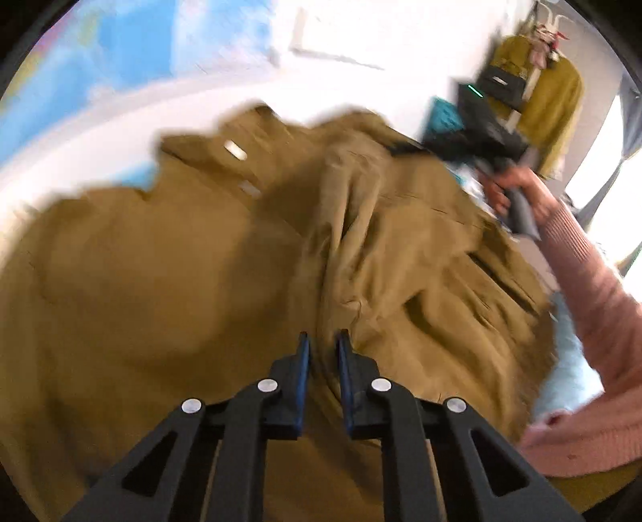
i need the depth for the spot at pixel (325, 80)
1. 20.0 inches
2. 13.0 inches
3. 30.7 inches

2

Where along the depth axis is the spot at pixel (305, 93), counting from the camera?
1. 12.9 inches
2. 6.3 inches

1

I want to know how far the spot at pixel (239, 88) is from the camera.
1. 9.9 inches
2. 4.9 inches
3. 19.7 inches
4. 2.5 inches

1

